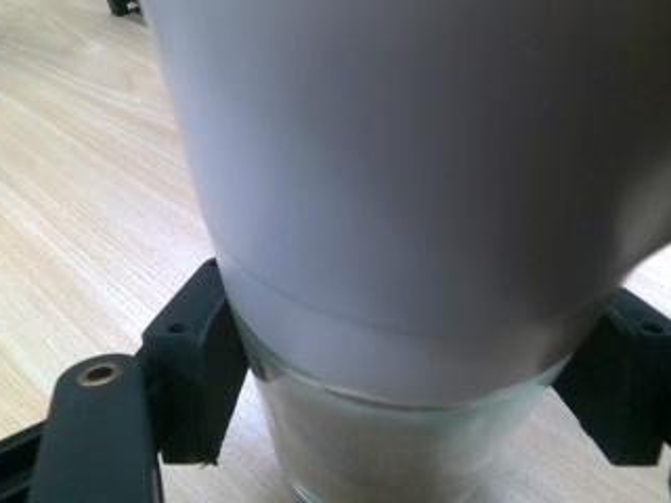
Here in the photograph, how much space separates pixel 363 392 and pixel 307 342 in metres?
0.011

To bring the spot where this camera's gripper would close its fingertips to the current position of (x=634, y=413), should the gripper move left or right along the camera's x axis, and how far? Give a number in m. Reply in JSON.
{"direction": "right", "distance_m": 0.034}

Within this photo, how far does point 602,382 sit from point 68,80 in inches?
12.34

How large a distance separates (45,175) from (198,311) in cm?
18.2

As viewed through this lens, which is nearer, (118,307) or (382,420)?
(382,420)

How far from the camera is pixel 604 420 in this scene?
0.074 metres

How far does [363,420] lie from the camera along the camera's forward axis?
0.069m

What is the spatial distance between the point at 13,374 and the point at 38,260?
4.9cm

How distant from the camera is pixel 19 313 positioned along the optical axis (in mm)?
160

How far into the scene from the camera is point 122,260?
6.96 inches

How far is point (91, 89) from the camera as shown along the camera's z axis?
0.270 m

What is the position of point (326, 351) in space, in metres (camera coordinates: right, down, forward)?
(-0.001, 0.013, 0.060)

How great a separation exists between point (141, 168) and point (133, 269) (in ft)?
0.212

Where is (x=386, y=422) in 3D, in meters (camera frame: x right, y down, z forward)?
(0.008, 0.026, 0.068)

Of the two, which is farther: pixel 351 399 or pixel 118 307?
pixel 118 307

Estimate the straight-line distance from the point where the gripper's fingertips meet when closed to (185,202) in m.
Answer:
0.121

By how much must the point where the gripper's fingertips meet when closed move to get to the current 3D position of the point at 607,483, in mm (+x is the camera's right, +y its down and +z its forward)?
(62, 57, 10)

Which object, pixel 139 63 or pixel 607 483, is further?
pixel 139 63

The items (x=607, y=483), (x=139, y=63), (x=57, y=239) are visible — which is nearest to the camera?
(x=607, y=483)

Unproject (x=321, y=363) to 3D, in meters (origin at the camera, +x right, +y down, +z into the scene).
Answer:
(-0.002, 0.015, 0.063)

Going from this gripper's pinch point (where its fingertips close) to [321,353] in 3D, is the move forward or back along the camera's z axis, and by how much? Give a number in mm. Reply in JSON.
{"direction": "back", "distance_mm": 51}

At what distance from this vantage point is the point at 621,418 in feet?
0.231

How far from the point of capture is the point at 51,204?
7.84 inches

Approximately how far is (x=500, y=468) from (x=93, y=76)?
0.300 m

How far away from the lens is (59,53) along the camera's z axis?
0.303 meters

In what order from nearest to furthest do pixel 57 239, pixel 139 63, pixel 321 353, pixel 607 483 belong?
pixel 321 353
pixel 607 483
pixel 57 239
pixel 139 63

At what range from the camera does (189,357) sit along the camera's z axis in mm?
70
